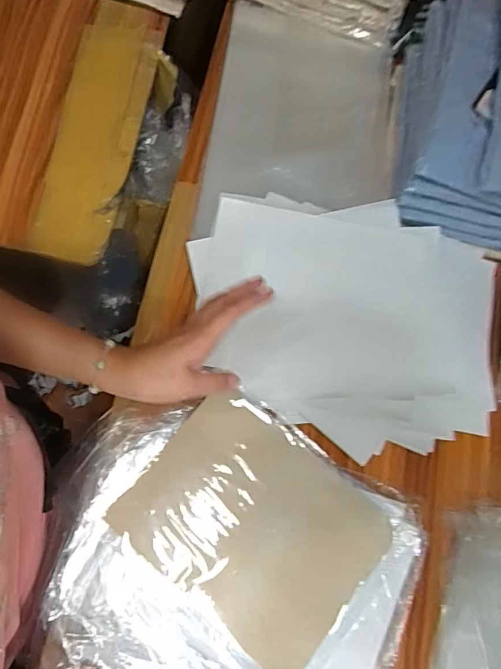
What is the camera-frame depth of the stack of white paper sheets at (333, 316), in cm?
51.5
